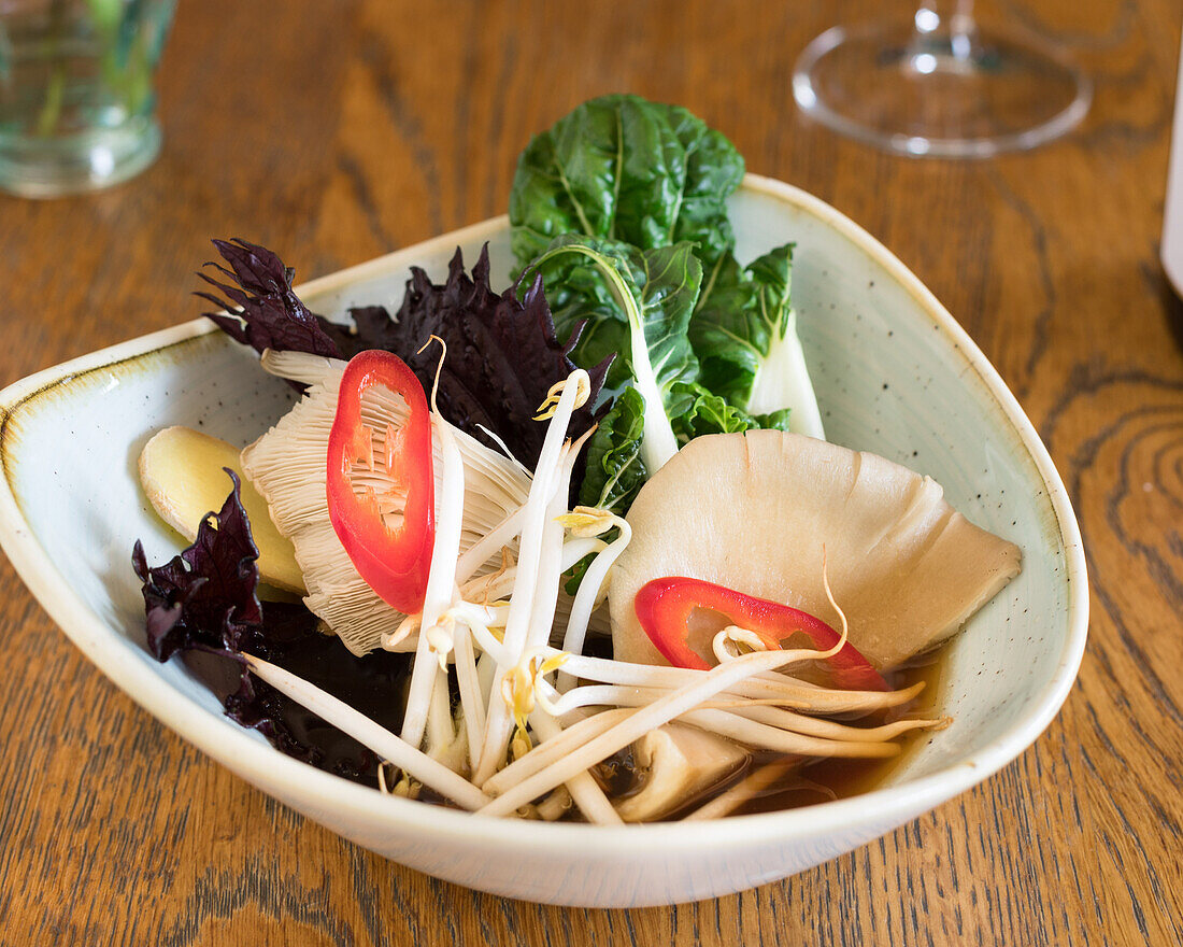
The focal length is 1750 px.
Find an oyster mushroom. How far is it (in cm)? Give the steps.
Location: (787, 533)
Edge pixels: (630, 519), (1017, 568)
Size in pixels = √((1017 - 630)² + (568 - 519)²) = 390 px
True size ≈ 6.4 cm
Distance = focal length × true size / size in pixels = 1750 × 6.4 / 390 = 28.7 cm
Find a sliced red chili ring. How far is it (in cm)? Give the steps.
Location: (744, 613)
Edge pixels: (636, 599), (886, 682)
Size in pixels = √((886 - 636)² + (682 - 599)²) = 263 px
True size ≈ 4.3 cm
Distance = focal length × true size / size in pixels = 1750 × 4.3 / 263 = 28.6 cm
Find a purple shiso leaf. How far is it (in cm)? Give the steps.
Location: (449, 310)
Edge pixels: (200, 274), (598, 392)
Size in pixels = √((598 - 200)² + (392 - 274)²) = 415 px
True size ≈ 7.4 cm
Distance = focal length × true size / size in pixels = 1750 × 7.4 / 415 = 31.2 cm
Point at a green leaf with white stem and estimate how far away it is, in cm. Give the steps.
Location: (641, 324)
Edge pixels: (582, 237), (676, 448)
Size in pixels = √((676 - 582)² + (448 - 237)²) = 231 px
True size ≈ 4.2 cm
Distance = focal length × true size / size in pixels = 1750 × 4.2 / 231 = 31.8 cm
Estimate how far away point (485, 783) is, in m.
0.270
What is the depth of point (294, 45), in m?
0.522
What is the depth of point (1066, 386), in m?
0.391
